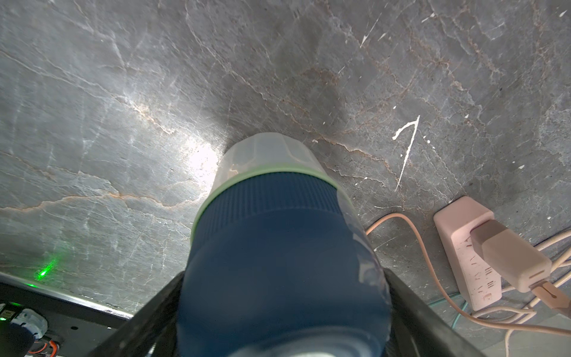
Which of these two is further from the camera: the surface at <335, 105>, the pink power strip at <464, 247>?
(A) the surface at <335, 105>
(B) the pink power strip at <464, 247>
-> B
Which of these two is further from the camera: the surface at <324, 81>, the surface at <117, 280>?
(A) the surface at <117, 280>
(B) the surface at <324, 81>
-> A
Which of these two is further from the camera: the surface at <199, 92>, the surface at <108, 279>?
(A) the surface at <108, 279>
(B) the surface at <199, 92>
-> A
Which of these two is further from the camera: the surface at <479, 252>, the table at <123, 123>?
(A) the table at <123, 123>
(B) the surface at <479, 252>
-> B
